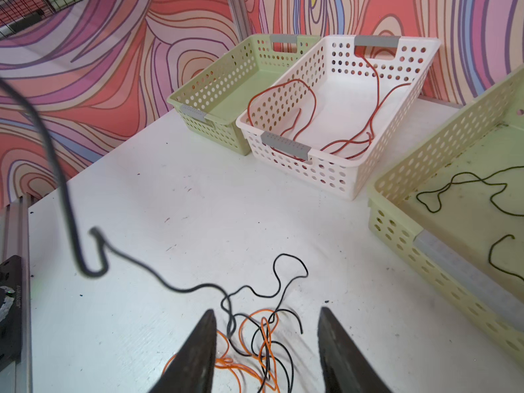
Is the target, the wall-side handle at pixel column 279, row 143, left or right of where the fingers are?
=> My answer: right.
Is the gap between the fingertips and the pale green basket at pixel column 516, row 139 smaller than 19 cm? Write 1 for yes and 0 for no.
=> 0
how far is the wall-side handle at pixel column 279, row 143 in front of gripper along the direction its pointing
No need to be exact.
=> That'd be 9 in.
